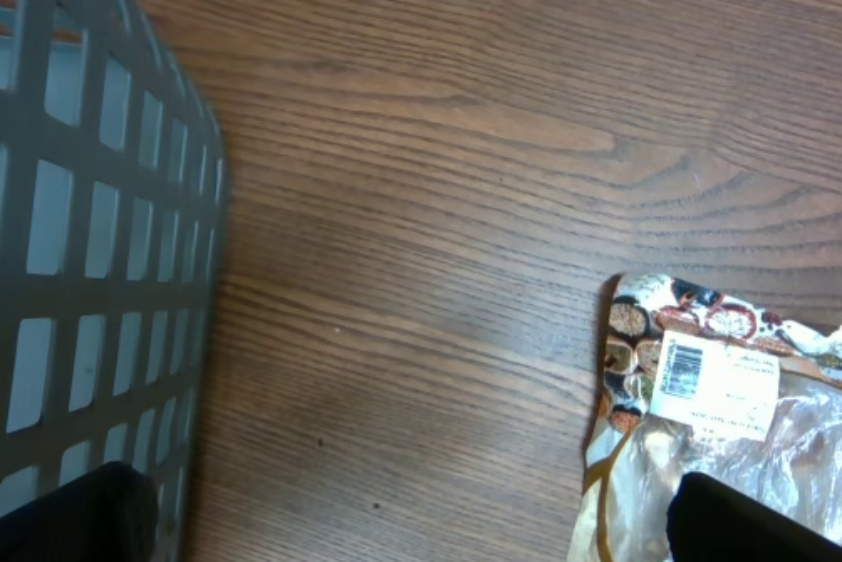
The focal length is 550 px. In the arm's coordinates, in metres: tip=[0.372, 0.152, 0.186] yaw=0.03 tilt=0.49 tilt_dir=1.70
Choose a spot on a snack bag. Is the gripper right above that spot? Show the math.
Snack bag: at (764, 403)
Going straight down, the gripper lands at: (423, 378)
Offset right in the image: about 0.154 m
Offset up in the image: about -0.006 m
Image right, in the arm's axes = (cos(yaw), sin(yaw)) = (cos(0.03), sin(0.03)) = (1.000, 0.030)
Image up, in the arm's axes = (-sin(yaw), cos(yaw)) = (-0.030, 1.000)
Move = offset right * image right + offset up * image up = 0.154 * (1.000, 0.030) + (-0.006) * (-0.030, 1.000) = (0.154, -0.001) m
Goal = tip + move = (0.372, 0.152) + (0.154, -0.001) = (0.526, 0.151) m
Distance to move = sqrt(0.154^2 + (-0.001)^2) = 0.154 m
Lined up (within 0.02 m)? 0.154 >= 0.02, so no
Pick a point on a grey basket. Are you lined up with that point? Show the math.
Grey basket: at (47, 185)
Going straight down, the gripper lands at: (423, 378)
Offset right in the image: about -0.088 m
Offset up in the image: about 0.063 m
Image right, in the arm's axes = (cos(yaw), sin(yaw)) = (cos(0.03), sin(0.03)) = (1.000, 0.030)
Image up, in the arm's axes = (-sin(yaw), cos(yaw)) = (-0.030, 1.000)
Move = offset right * image right + offset up * image up = -0.088 * (1.000, 0.030) + 0.063 * (-0.030, 1.000) = (-0.090, 0.060) m
Goal = tip + move = (0.372, 0.152) + (-0.090, 0.060) = (0.282, 0.212) m
Distance to move = sqrt((-0.090)^2 + 0.060^2) = 0.108 m
Lined up (within 0.02 m)? 0.108 >= 0.02, so no
